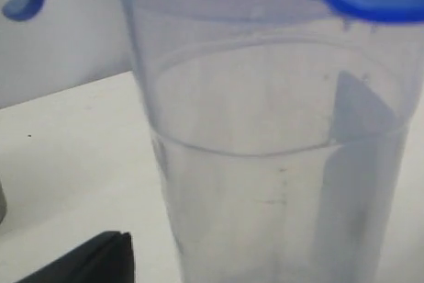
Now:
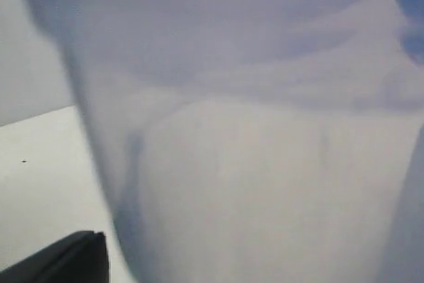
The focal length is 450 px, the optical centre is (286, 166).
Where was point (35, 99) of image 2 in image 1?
[33, 84]
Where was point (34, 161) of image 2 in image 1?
[38, 135]
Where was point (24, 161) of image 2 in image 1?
[29, 135]
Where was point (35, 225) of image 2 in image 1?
[45, 184]
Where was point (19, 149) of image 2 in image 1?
[23, 126]
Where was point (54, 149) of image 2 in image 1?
[54, 125]
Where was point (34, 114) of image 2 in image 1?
[32, 97]
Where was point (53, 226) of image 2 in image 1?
[61, 185]
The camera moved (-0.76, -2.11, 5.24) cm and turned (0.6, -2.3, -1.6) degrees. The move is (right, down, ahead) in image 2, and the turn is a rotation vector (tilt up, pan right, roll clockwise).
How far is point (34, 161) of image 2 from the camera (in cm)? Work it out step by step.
Same point in image 1: (38, 135)
Lens distortion: small
With the camera's turn undone = (38, 135) rotated by (-0.6, 2.3, 1.6) degrees = (62, 134)
Disparity in x = 62 − 34 = 28 px
Pixels from centre = 62 − 286 = -224 px
Depth = (focal length × move right − pixels from centre × move ahead) / disparity = (450 × (-0.76) − (-224) × 5.24) / 28 = (-342 − (-1173.76)) / 28 = 831.76 / 28 = 29.7 cm
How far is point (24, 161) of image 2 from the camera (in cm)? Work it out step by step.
Same point in image 1: (29, 135)
Lens distortion: small
With the camera's turn undone = (29, 135) rotated by (-0.6, 2.3, 1.6) degrees = (53, 134)
Disparity in x = 53 − 24 = 29 px
Pixels from centre = 53 − 286 = -233 px
Depth = (focal length × move right − pixels from centre × move ahead) / disparity = (450 × (-0.76) − (-233) × 5.24) / 29 = (-342 − (-1220.92)) / 29 = 878.92 / 29 = 30.3 cm
